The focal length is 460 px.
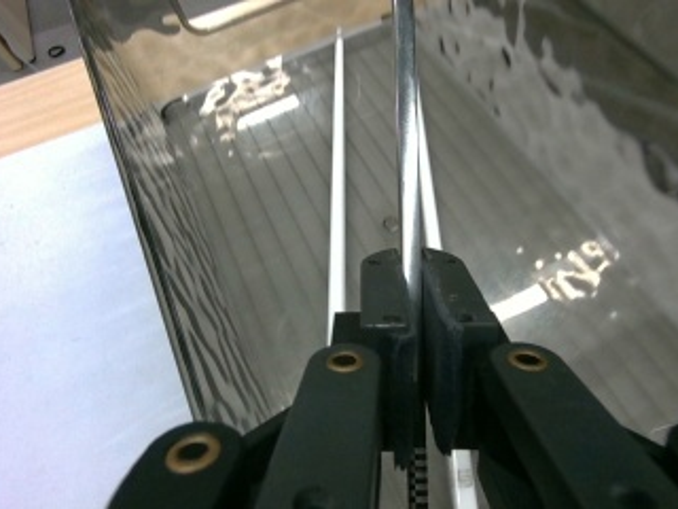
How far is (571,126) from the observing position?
6.77 inches

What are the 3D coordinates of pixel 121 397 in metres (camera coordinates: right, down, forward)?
(-0.083, 0.055, 0.181)

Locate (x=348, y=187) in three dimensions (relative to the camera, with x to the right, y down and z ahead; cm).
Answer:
(0.5, -3.1, 21.1)

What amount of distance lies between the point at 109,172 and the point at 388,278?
0.198 m

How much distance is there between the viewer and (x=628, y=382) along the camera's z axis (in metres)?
0.156

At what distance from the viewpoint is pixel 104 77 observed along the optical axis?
0.161 meters

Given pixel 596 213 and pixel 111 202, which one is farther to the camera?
pixel 111 202

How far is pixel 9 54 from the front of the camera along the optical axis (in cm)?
138.3

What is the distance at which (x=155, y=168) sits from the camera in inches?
6.85

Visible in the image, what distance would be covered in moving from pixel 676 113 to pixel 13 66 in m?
1.707

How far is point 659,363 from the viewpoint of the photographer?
6.20 inches

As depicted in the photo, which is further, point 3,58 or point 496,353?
point 3,58

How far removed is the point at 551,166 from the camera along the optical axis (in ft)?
0.632

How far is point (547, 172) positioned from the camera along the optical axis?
0.196 meters

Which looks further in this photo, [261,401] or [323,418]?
[261,401]

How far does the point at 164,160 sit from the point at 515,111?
0.156 meters

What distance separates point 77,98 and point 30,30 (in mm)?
1531

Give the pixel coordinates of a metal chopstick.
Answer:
(405, 128)
